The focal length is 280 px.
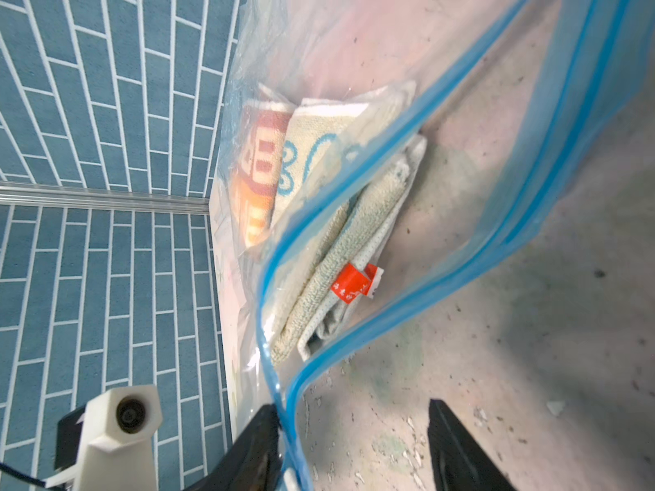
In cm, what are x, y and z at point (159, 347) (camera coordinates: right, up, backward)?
(-36.5, -21.0, -62.5)

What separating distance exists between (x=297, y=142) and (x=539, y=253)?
16.6 centimetres

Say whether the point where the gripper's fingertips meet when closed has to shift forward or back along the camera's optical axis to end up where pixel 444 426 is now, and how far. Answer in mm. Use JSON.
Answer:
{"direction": "back", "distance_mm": 18}

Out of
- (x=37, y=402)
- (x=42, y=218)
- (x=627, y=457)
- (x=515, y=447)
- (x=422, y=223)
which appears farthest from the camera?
(x=42, y=218)

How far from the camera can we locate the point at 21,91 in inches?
19.44

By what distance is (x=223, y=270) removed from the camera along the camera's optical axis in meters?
0.612

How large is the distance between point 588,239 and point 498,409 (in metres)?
0.069

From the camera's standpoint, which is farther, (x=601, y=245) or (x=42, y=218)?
(x=42, y=218)

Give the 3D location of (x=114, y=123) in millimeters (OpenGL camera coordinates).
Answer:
(-411, 220, -574)

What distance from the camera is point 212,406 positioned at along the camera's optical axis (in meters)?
0.610

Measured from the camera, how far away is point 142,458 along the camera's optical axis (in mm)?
171

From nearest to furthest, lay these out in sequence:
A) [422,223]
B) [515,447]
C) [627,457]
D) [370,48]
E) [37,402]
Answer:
[627,457]
[515,447]
[422,223]
[370,48]
[37,402]

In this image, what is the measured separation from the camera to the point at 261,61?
0.364 metres

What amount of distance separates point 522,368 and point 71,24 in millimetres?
650

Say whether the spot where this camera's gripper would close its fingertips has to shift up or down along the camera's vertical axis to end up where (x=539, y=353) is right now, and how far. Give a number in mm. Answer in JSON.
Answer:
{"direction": "up", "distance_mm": 18}

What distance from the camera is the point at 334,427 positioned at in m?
0.214

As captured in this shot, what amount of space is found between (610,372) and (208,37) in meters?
0.612

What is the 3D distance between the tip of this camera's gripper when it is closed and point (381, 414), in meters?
0.089

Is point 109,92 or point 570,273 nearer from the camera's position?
point 570,273

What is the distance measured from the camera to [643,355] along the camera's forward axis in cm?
7.1

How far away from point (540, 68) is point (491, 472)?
0.118 meters

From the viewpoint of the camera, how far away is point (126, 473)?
0.162 metres

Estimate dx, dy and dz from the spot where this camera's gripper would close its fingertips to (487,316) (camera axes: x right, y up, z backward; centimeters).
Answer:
(5.9, 2.6, -1.6)

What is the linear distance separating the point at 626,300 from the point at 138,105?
2.304ft

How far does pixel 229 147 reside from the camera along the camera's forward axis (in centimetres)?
53.8

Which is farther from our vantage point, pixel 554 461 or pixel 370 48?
pixel 370 48

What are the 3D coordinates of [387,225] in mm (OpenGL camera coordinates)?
(30, 9, -132)
